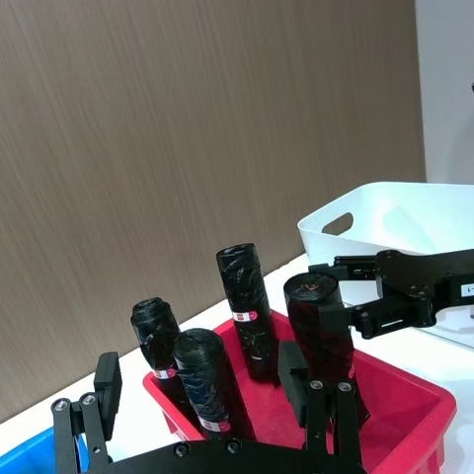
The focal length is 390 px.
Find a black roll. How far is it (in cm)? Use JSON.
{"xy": [206, 374], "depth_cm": 29.3}
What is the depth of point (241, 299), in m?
0.432
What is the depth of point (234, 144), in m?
0.629
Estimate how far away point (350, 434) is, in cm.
14.5
